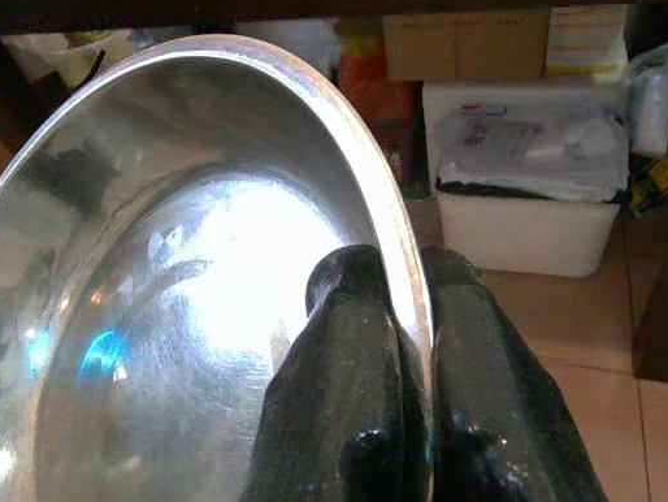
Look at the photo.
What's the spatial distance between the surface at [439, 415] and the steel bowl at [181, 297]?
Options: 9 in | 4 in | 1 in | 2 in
4 in
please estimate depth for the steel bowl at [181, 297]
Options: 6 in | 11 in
6 in
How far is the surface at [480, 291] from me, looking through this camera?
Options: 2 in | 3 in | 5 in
3 in
